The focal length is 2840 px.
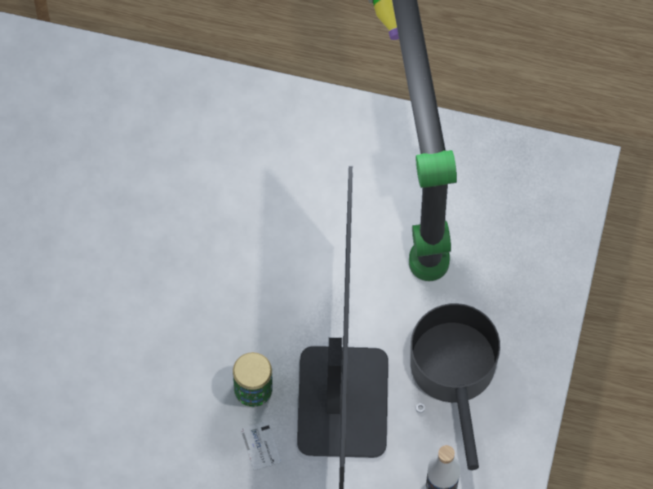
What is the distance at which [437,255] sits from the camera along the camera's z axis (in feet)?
17.806

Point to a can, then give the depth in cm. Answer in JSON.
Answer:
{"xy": [252, 379], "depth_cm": 530.5}

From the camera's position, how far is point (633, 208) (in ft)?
21.220

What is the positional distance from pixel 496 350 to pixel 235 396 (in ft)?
1.656

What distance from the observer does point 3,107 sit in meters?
5.635

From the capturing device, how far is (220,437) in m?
5.377

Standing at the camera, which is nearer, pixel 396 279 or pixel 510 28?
pixel 396 279

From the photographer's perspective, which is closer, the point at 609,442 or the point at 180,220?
the point at 180,220

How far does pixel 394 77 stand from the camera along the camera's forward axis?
6.589 metres

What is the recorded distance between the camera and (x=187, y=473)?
534.9 centimetres

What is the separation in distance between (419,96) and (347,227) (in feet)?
1.054

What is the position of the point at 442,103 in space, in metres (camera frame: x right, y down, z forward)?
(0.269, -0.325, 6.563)

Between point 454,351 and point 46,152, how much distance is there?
0.900 metres

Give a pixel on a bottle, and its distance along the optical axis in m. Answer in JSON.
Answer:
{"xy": [443, 470], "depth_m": 5.171}

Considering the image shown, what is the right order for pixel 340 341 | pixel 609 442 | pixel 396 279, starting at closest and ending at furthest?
pixel 340 341 < pixel 396 279 < pixel 609 442

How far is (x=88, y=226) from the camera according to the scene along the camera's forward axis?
5538mm

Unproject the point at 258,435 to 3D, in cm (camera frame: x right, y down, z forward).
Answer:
(-12.9, 36.2, 537.8)

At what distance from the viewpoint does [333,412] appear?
537.9 cm

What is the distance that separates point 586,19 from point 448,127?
112.6 cm
